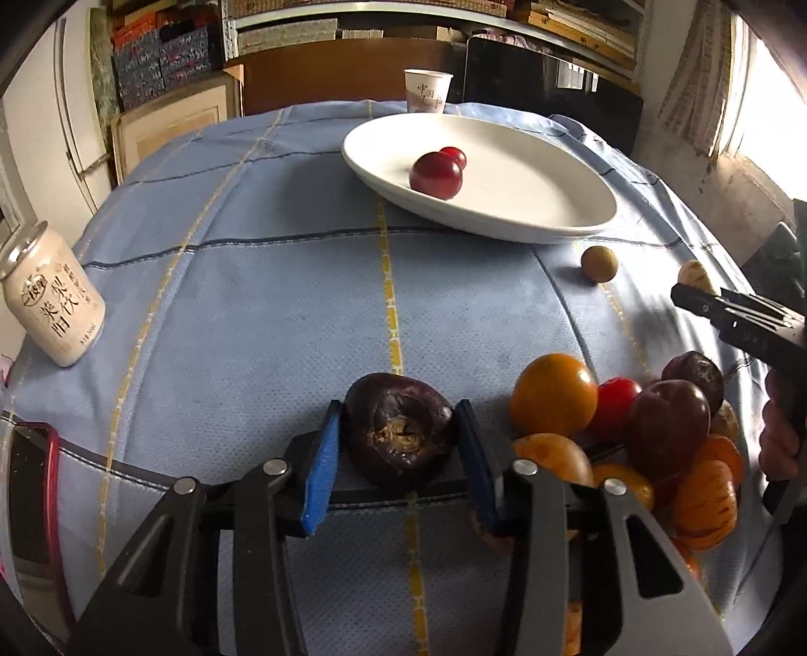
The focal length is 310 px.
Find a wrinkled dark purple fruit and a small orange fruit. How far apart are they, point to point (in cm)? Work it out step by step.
Wrinkled dark purple fruit: at (399, 433), depth: about 10.7 cm
Small orange fruit: at (553, 397), depth: about 10.8 cm
Offset across the image: about 6.1 cm
Depth offset = 10.8 - 10.7 = 0.1 cm
Distance = sqrt(offset across the image^2 + depth offset^2) = sqrt(6.1^2 + 0.1^2) = 6.1 cm
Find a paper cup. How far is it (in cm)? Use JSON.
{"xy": [427, 87], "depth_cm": 34.0}
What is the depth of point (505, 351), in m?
0.154
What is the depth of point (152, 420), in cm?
11.7
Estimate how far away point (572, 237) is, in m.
0.174
